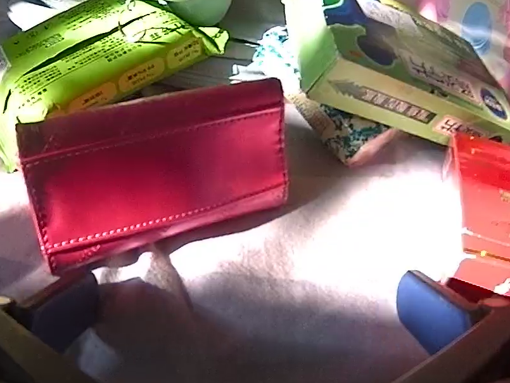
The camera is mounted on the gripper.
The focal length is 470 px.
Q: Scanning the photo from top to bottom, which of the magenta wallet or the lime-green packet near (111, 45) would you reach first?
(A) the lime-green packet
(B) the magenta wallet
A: (A) the lime-green packet
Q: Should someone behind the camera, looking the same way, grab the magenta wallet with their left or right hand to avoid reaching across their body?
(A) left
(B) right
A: (A) left
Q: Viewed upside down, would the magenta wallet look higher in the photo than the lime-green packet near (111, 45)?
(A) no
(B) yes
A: (B) yes
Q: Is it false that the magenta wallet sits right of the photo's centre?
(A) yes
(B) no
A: (A) yes
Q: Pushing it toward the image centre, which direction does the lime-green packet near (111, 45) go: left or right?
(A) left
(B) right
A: (B) right
